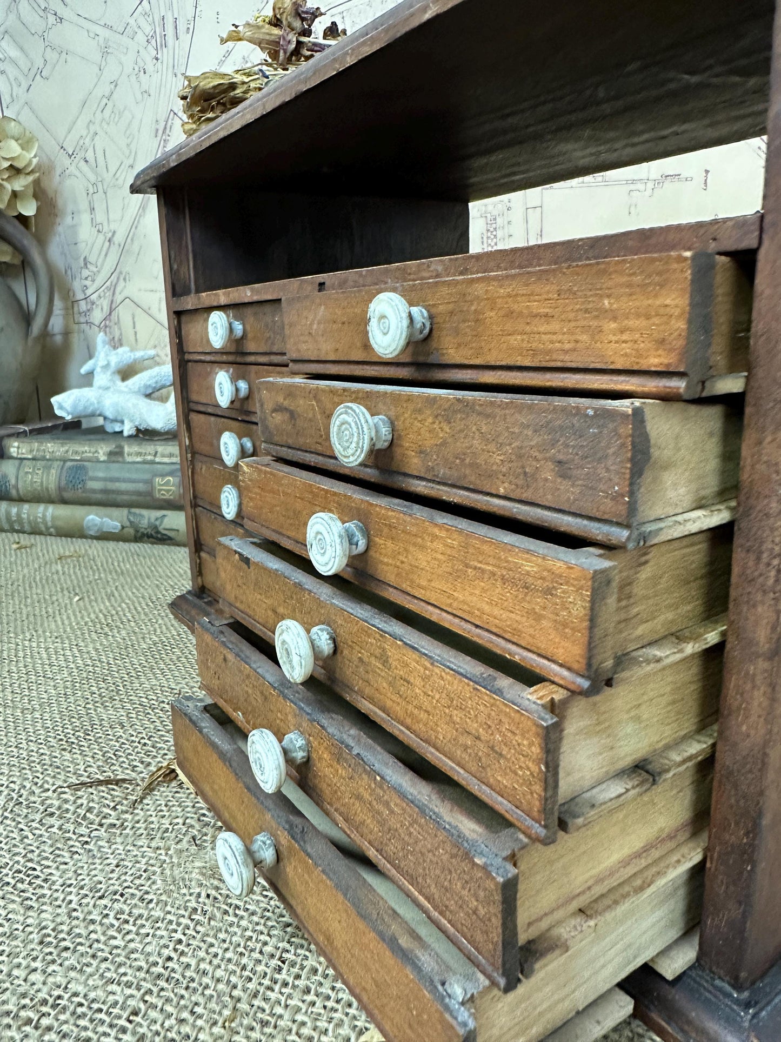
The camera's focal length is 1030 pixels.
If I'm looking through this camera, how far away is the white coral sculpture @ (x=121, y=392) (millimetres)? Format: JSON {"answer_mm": 1121}
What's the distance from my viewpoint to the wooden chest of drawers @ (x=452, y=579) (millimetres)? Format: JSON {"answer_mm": 319}
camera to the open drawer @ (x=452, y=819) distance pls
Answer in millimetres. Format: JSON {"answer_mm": 307}
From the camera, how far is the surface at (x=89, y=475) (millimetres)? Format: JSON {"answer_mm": 1011}
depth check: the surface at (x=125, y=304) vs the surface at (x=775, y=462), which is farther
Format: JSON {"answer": "surface at (x=125, y=304)"}
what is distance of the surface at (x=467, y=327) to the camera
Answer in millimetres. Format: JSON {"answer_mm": 320}
